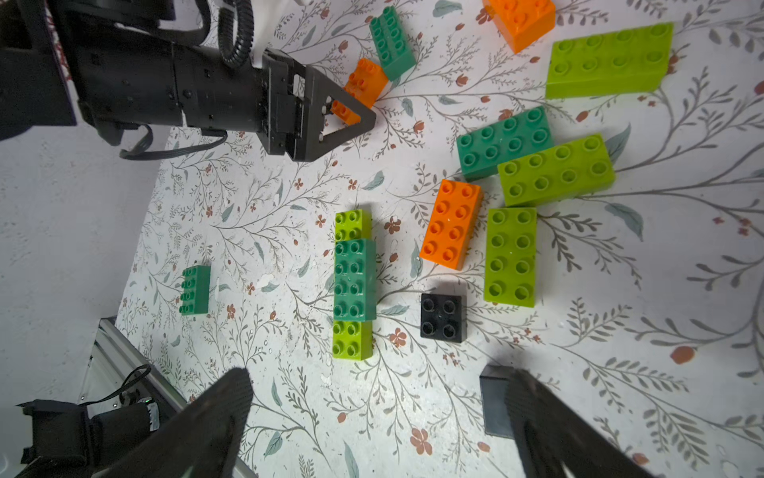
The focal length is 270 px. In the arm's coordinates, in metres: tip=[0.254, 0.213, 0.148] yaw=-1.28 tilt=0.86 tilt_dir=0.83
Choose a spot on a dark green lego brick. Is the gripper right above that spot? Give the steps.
Dark green lego brick: at (507, 140)
Spot straight below the gripper: (469, 344)
Offset right in the image ≈ 0.043 m
Offset up in the image ≈ 0.141 m
Image right, in the arm's axes = (cos(yaw), sin(yaw)) = (cos(-1.28), sin(-1.28)) = (0.287, -0.958)
Image up, in the arm's axes = (-sin(yaw), cos(yaw)) = (0.958, 0.287)
Move = offset right * image right + offset up * image up = 0.043 * (0.287, -0.958) + 0.141 * (0.958, 0.287) = (0.147, -0.001) m
Goal = tip + move = (0.254, 0.213) + (0.147, -0.001) = (0.401, 0.212) m
Distance to move = sqrt(0.147^2 + (-0.001)^2) = 0.147 m
Lined up (within 0.02 m)? 0.147 >= 0.02, so no
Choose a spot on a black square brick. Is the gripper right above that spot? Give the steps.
Black square brick: at (441, 326)
Spot straight below the gripper: (469, 344)
Offset right in the image ≈ -0.015 m
Offset up in the image ≈ 0.014 m
Image right, in the arm's axes = (cos(yaw), sin(yaw)) = (cos(-1.28), sin(-1.28)) = (0.287, -0.958)
Image up, in the arm's axes = (-sin(yaw), cos(yaw)) = (0.958, 0.287)
Move = offset right * image right + offset up * image up = -0.015 * (0.287, -0.958) + 0.014 * (0.958, 0.287) = (0.009, 0.018) m
Goal = tip + move = (0.254, 0.213) + (0.009, 0.018) = (0.263, 0.231) m
Distance to move = sqrt(0.009^2 + 0.018^2) = 0.02012 m
Lined up (within 0.02 m)? 0.02012 >= 0.02, so no
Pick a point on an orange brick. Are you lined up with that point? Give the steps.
Orange brick: at (460, 196)
Spot straight below the gripper: (469, 344)
Offset right in the image ≈ 0.006 m, ignoring height (the point only appears left of the landing spot because of the viewpoint)
Offset up in the image ≈ 0.106 m
Image right, in the arm's axes = (cos(yaw), sin(yaw)) = (cos(-1.28), sin(-1.28)) = (0.287, -0.958)
Image up, in the arm's axes = (-sin(yaw), cos(yaw)) = (0.958, 0.287)
Move = offset right * image right + offset up * image up = 0.006 * (0.287, -0.958) + 0.106 * (0.958, 0.287) = (0.103, 0.025) m
Goal = tip + move = (0.254, 0.213) + (0.103, 0.025) = (0.357, 0.238) m
Distance to move = sqrt(0.103^2 + 0.025^2) = 0.106 m
Lined up (within 0.02 m)? 0.106 >= 0.02, so no
